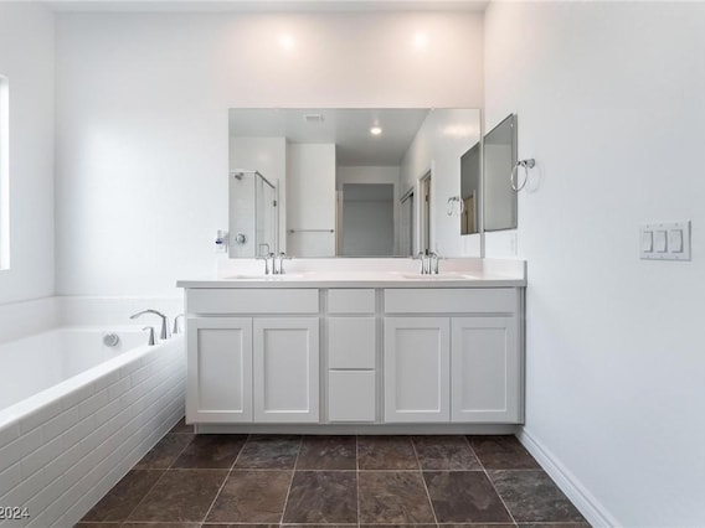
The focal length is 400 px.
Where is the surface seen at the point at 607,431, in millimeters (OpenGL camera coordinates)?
(863, -569, -1361)

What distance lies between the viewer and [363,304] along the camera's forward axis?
203 cm

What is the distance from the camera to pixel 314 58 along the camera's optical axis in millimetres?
2572

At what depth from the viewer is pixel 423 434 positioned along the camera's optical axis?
2124mm

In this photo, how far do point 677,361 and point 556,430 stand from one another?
79cm

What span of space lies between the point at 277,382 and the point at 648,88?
6.12 ft

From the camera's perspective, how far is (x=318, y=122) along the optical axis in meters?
2.59

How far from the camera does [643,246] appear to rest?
3.84ft

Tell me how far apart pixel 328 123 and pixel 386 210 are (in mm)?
669

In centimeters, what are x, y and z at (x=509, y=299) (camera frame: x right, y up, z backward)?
(79, -18, -202)

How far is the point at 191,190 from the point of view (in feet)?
8.57

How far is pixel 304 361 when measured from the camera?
2.03 metres

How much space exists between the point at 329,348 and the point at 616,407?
3.97ft

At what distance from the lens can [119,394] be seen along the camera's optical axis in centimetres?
175

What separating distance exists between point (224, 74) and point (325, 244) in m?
1.26

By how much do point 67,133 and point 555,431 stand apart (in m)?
3.24

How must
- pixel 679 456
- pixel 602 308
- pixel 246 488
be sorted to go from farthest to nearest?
pixel 246 488, pixel 602 308, pixel 679 456

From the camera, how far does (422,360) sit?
6.67ft

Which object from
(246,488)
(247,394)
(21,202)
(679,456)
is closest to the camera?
(679,456)

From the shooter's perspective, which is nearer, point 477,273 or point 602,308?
point 602,308

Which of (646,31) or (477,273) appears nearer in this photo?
(646,31)

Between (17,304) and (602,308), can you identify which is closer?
(602,308)

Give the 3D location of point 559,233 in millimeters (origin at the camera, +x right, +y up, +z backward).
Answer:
(854, 126, -1666)
